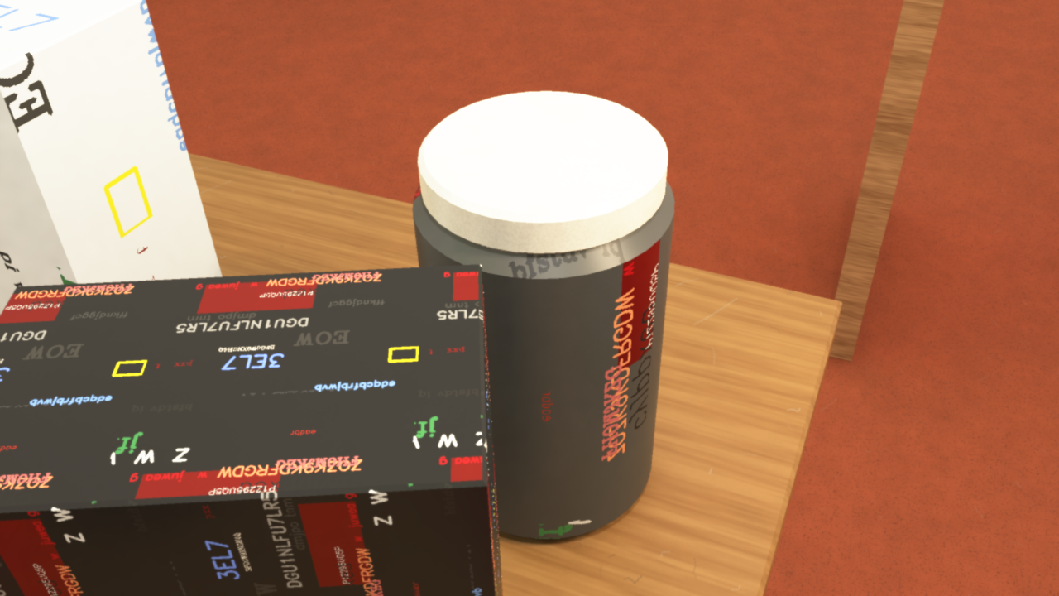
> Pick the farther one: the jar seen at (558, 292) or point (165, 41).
Point (165, 41).
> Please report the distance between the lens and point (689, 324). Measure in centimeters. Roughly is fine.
47 centimetres.
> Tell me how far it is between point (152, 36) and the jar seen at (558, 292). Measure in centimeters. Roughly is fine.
16 centimetres.
